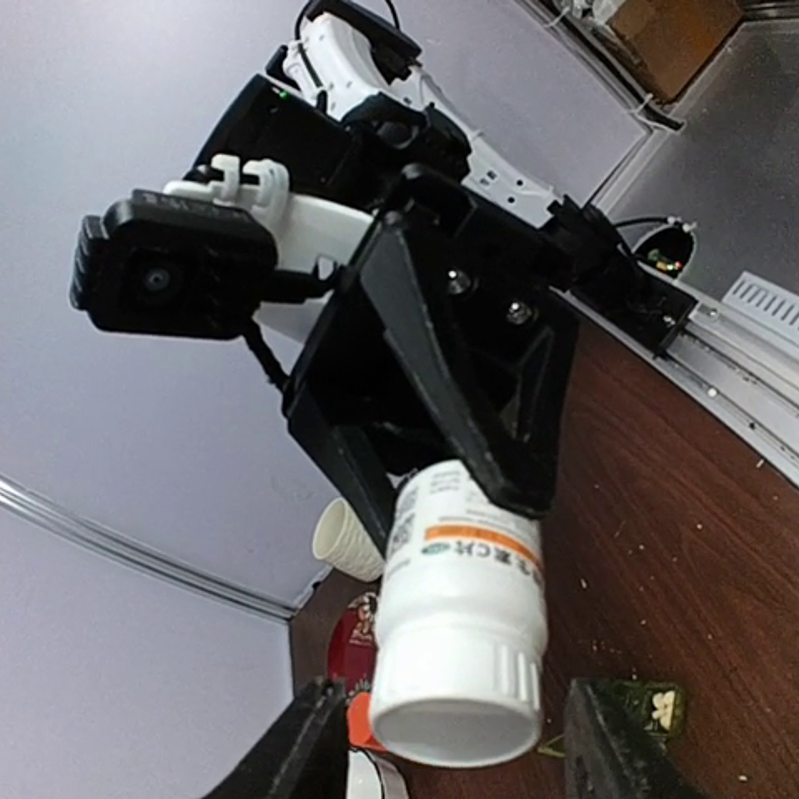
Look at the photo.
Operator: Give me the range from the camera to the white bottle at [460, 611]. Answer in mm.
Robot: 88 mm.
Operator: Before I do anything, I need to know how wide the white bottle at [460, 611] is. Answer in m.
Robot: 0.030 m.
